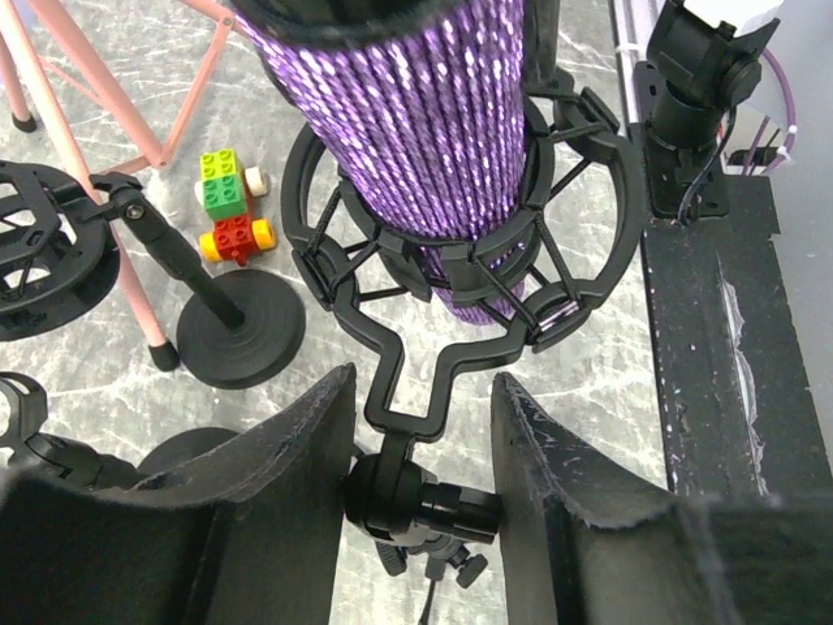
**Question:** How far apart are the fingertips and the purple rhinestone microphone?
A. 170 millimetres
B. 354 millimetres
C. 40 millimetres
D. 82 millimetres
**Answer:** D.

